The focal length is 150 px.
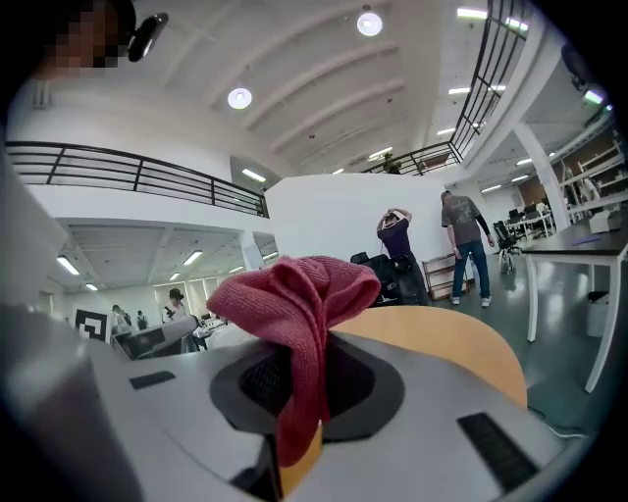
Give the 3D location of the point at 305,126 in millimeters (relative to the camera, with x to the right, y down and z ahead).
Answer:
(-180, -4763, 4356)

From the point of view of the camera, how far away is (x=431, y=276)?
212.9cm

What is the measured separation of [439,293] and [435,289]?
9.3cm

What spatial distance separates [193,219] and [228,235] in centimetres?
132.1

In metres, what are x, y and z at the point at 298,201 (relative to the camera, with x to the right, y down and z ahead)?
(-0.283, -1.348, 3.399)

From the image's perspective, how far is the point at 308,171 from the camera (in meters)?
6.829

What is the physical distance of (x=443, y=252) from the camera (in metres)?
2.116

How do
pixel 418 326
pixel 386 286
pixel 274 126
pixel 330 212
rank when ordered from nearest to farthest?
pixel 418 326
pixel 386 286
pixel 330 212
pixel 274 126

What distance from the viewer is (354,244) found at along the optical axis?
9.383 feet

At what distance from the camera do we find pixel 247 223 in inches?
124.38

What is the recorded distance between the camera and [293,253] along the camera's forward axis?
348.8cm

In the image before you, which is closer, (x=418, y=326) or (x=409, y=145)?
(x=418, y=326)

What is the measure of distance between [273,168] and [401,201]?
4.492 m

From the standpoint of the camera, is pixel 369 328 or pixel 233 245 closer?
pixel 369 328

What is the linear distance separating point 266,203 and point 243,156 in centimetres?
172.6

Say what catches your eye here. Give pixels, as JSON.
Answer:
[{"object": "cloth", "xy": [294, 294]}]

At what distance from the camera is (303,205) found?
3343 millimetres

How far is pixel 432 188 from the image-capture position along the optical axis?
215.8 cm
